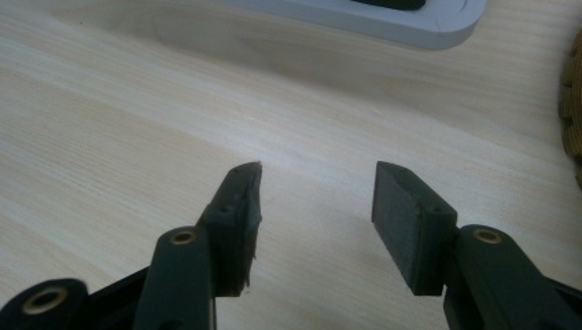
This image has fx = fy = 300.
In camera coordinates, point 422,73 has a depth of 158 mm.
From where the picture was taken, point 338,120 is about 156 mm away.
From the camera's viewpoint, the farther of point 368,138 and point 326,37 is point 326,37.
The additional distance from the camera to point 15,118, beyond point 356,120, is 36 mm.
